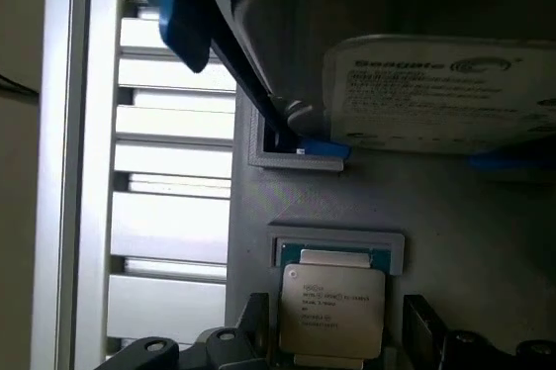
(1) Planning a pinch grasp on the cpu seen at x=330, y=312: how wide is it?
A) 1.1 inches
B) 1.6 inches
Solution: B) 1.6 inches
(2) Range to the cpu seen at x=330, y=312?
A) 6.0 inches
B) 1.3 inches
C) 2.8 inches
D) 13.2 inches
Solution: A) 6.0 inches
